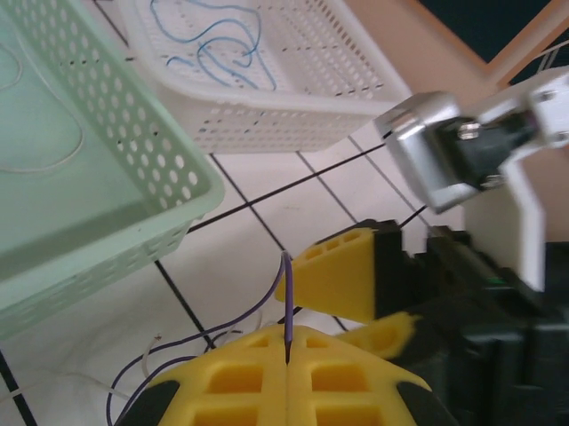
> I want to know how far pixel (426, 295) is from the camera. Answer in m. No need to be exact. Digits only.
0.17
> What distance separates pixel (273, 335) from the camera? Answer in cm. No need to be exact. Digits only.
8
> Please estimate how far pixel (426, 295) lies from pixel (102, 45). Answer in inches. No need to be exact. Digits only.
10
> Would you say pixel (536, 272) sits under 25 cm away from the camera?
yes
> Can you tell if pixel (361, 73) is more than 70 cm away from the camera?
no
